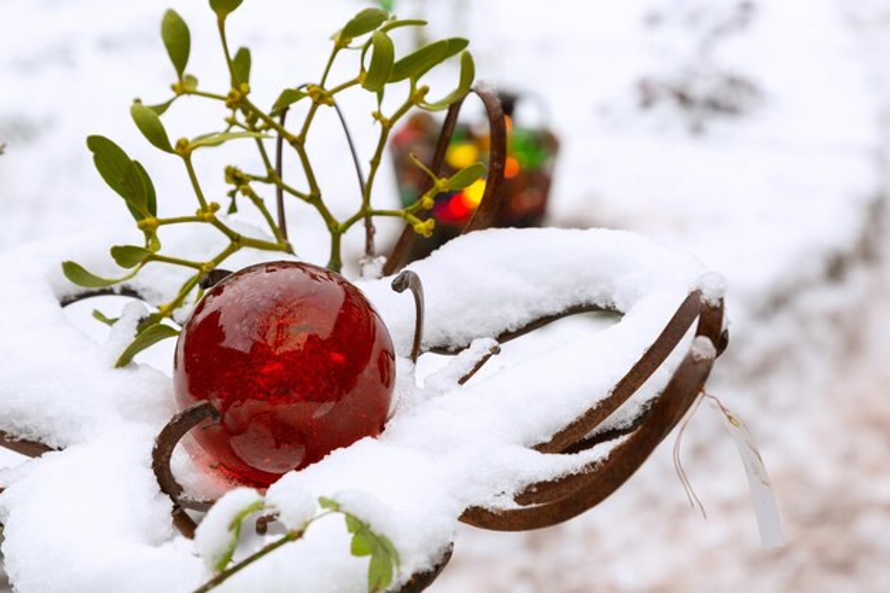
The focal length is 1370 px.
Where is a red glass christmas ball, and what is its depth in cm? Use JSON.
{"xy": [285, 367], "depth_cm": 59.1}
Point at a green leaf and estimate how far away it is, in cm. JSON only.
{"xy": [427, 59], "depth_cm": 67.5}
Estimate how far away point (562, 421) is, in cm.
59.8
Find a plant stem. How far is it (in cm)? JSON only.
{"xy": [225, 47], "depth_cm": 64.0}
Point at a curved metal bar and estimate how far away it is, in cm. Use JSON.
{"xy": [620, 458], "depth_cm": 54.4}
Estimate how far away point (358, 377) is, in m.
0.60
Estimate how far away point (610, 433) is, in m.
0.62
